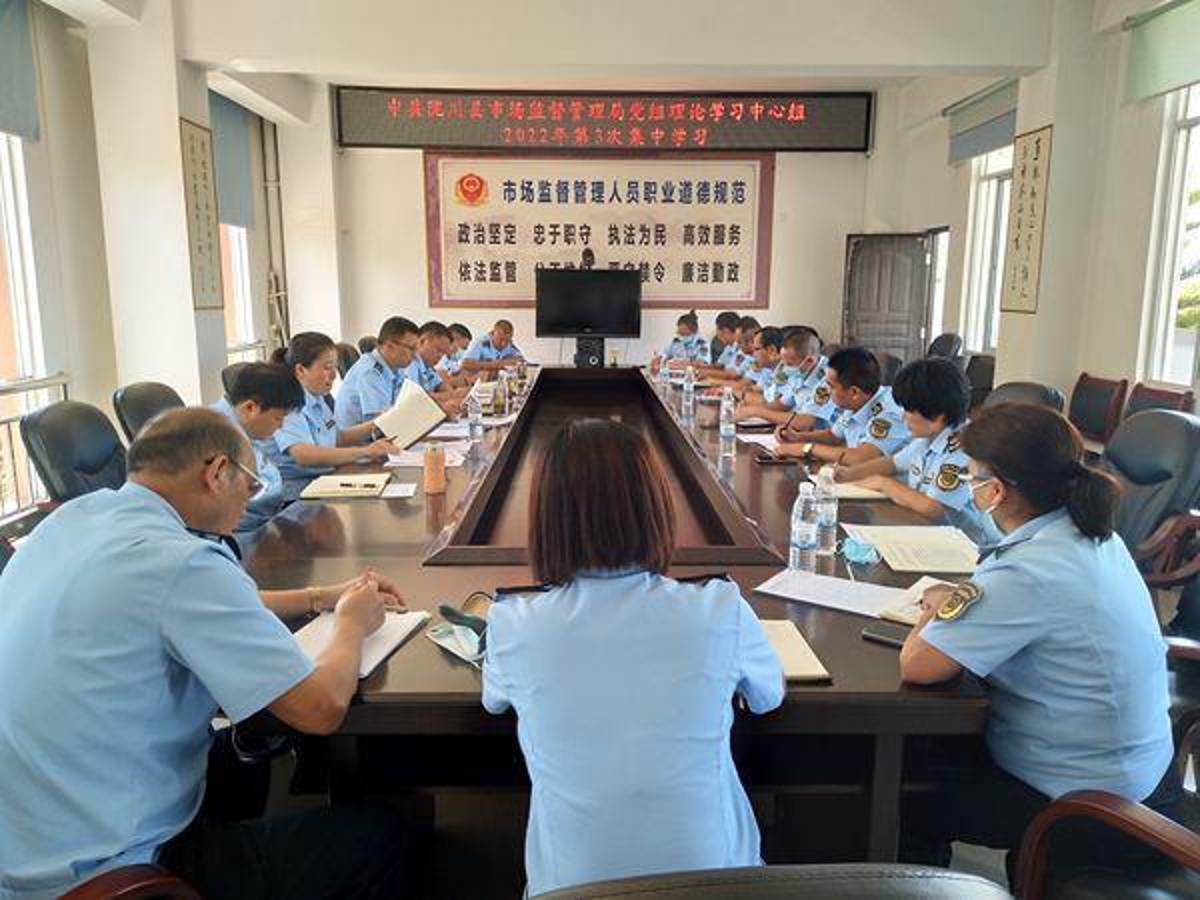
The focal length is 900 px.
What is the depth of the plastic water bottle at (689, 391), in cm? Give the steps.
Edges: (689, 366), (688, 422)
True size ≈ 34.3 cm
Size in pixels = sqrt((689 - 688)^2 + (422 - 366)^2) = 56 px
Depth = focal length * true size / size in pixels = 900 * 34.3 / 56 = 551.2 cm
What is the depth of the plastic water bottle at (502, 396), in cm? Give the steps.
Edges: (502, 372), (501, 416)
True size ≈ 24.5 cm
Size in pixels = sqrt((502 - 501)^2 + (416 - 372)^2) = 44 px
Depth = focal length * true size / size in pixels = 900 * 24.5 / 44 = 501.1 cm
